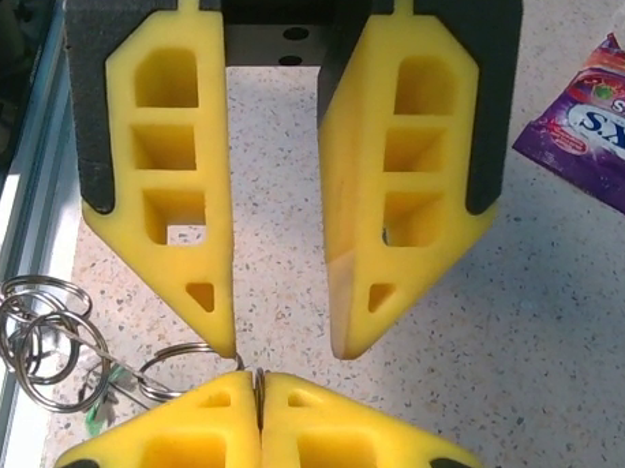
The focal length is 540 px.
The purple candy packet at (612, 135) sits 38.9 cm from the gripper's fingertips.
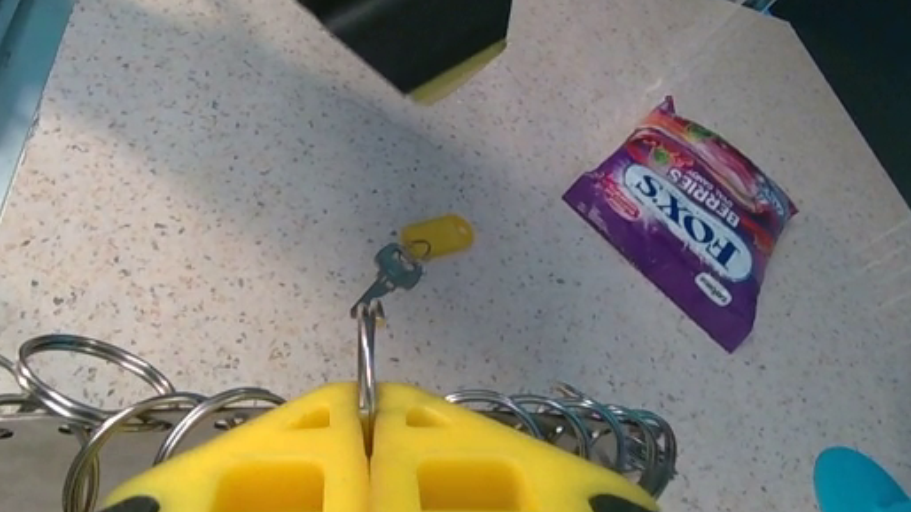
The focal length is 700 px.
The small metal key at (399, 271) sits 27.2 cm from the gripper's fingertips.
